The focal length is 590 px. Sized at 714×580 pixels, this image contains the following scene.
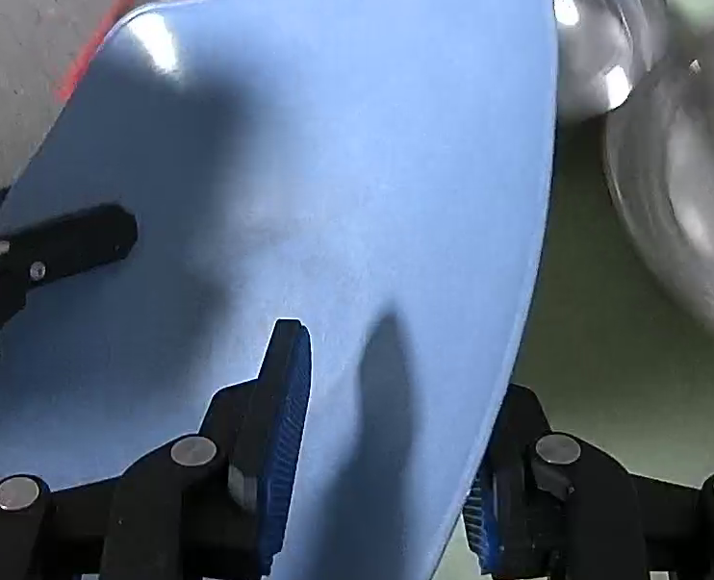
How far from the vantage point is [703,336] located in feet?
0.680

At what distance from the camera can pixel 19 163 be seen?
123.9 cm

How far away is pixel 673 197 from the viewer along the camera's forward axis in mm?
190

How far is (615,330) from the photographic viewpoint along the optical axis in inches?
8.87

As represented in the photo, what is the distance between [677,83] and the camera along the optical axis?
0.627ft

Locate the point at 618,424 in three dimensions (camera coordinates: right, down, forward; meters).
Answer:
(0.100, 0.056, 0.212)

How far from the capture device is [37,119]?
1.179m

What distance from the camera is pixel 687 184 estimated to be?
189 millimetres

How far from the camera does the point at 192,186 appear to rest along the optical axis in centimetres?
17.7

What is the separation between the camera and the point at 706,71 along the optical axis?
186 mm

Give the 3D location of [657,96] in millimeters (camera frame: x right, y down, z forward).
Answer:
(114, -69, 193)
